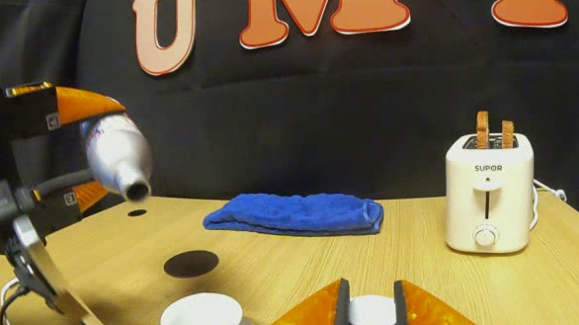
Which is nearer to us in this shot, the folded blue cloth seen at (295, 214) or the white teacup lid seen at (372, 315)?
Going with the white teacup lid.
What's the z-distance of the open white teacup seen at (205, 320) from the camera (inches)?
Approximately 9.8in.
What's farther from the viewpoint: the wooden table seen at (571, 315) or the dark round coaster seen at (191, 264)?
The dark round coaster sits farther back.
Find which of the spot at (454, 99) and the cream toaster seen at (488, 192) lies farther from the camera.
The more distant is the spot at (454, 99).
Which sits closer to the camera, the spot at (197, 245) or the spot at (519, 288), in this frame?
the spot at (519, 288)
